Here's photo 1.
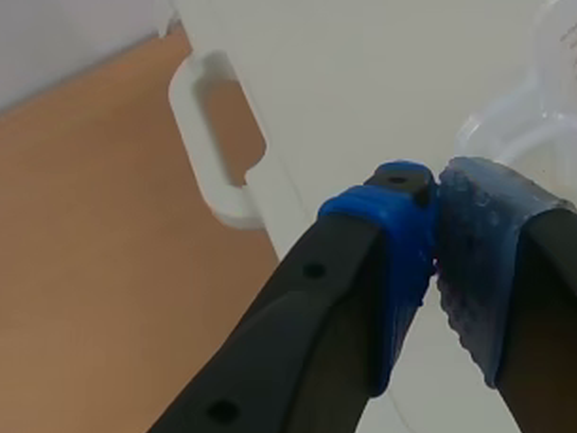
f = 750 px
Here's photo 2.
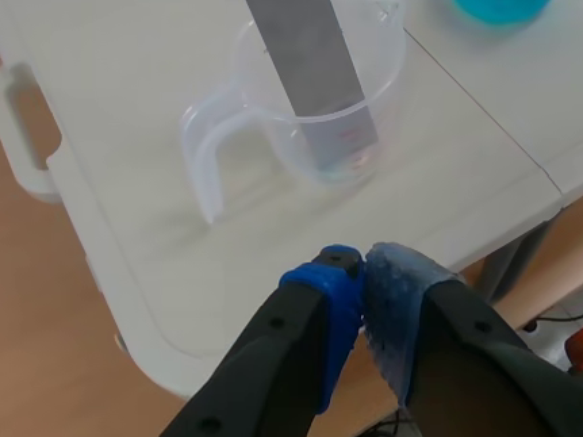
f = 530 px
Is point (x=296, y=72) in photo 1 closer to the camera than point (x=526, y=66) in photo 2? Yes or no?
No.
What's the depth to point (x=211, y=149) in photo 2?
293 millimeters.
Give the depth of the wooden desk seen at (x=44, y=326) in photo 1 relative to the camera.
670 millimeters.
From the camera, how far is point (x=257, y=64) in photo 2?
309 millimeters.
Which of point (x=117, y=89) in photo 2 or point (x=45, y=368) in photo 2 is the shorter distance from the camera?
Point (x=117, y=89) in photo 2.
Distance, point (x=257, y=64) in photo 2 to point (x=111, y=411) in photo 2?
374 millimeters.
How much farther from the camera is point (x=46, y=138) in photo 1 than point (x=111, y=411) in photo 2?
294 millimeters.
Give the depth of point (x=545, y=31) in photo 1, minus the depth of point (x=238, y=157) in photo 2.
-69 millimeters.
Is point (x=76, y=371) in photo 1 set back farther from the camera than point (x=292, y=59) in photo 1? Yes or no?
Yes.
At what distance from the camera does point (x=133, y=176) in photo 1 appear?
733 millimeters.
